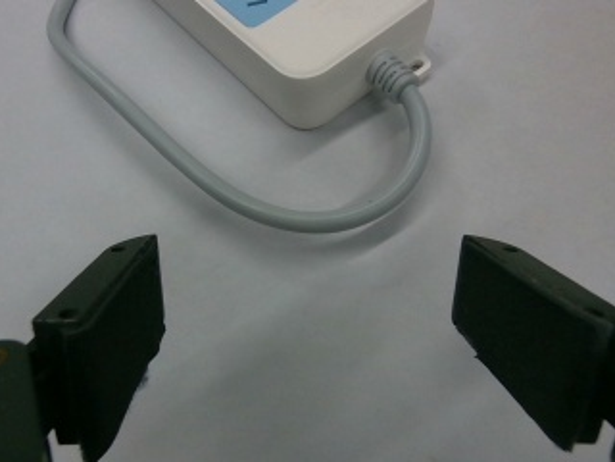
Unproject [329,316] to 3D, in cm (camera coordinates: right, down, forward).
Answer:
(0.7, 2.7, 13.3)

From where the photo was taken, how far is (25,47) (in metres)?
0.194

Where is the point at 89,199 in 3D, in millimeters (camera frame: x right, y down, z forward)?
(-85, -12, 156)

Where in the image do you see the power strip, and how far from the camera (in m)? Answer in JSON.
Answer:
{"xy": [321, 58], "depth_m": 0.140}

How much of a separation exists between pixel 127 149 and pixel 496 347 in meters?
0.147

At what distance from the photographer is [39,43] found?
195 mm

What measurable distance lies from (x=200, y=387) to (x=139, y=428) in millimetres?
22

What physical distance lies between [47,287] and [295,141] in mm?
106

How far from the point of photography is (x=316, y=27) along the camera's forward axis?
0.146 meters

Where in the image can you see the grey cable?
[273, 206]

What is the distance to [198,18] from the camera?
6.52 inches

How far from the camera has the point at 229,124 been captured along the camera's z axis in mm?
167

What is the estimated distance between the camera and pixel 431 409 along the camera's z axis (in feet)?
0.397

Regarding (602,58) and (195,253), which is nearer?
(195,253)

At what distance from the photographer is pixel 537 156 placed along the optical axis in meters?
0.153

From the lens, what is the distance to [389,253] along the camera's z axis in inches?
5.55

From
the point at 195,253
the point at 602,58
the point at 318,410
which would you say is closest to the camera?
the point at 318,410

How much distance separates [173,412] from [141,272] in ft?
0.207

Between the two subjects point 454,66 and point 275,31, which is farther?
point 454,66
